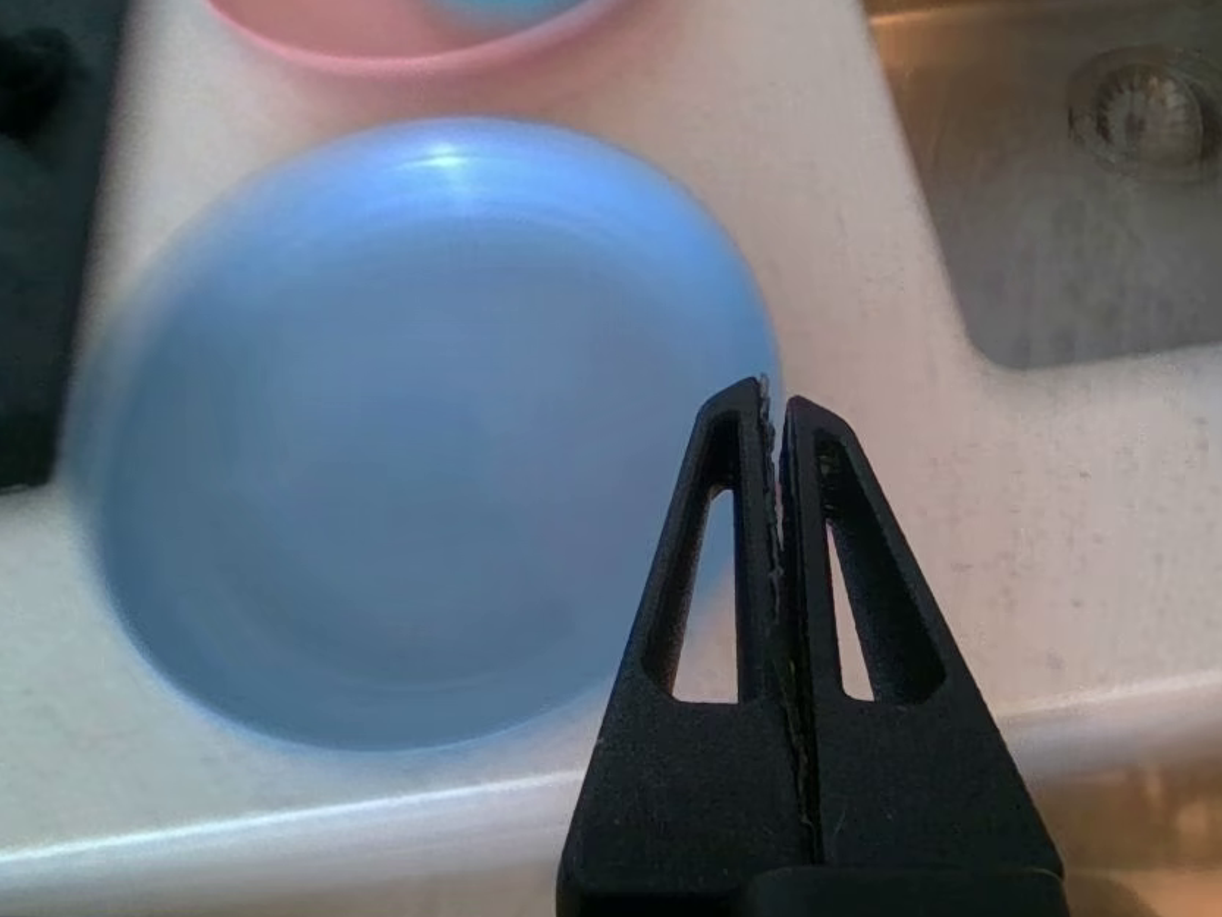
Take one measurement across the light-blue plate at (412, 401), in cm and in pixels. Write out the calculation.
Real size ≈ 20.3 cm
Endpoints: (239, 721), (561, 129)
Apparent size = sqrt((561 - 239)^2 + (721 - 129)^2) = 674 px
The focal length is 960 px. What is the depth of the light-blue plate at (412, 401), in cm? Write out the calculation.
Depth = focal length * real size / apparent size = 960 * 20.3 / 674 = 28.9 cm
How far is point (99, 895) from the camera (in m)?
0.271
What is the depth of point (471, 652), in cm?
26.7
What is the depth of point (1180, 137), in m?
0.632
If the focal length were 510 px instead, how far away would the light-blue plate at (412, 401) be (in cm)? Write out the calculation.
Depth = focal length * real size / apparent size = 510 * 20.3 / 674 = 15.4 cm
